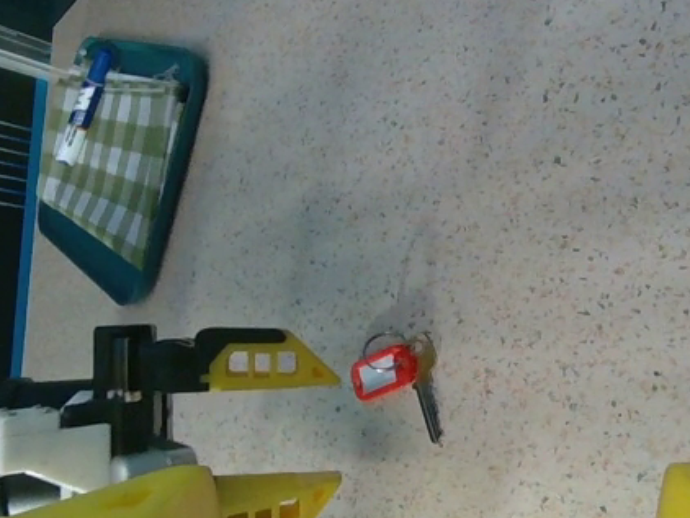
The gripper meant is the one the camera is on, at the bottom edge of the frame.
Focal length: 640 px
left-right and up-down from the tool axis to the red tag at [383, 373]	25 mm left / 127 mm down
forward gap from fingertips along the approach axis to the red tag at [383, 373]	201 mm
